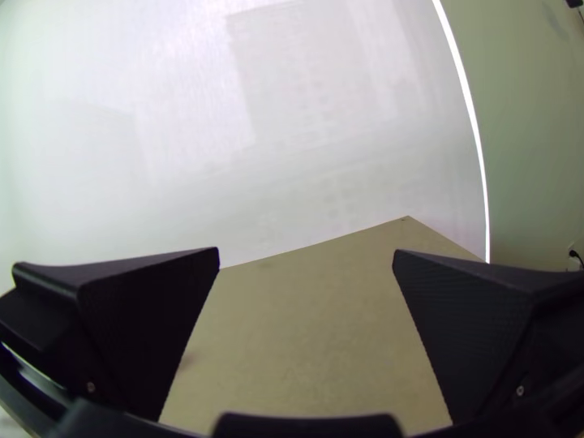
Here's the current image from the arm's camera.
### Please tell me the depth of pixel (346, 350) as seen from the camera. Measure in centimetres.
About 26.4 centimetres from the camera.

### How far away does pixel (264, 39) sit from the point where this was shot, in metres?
Close to 0.508 metres.

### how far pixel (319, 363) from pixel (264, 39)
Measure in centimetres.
Somewhere around 59.5 centimetres.

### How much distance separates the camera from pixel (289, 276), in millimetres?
Depth: 469 millimetres.

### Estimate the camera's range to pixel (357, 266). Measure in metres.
It's about 0.432 metres away.

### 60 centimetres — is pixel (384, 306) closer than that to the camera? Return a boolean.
True

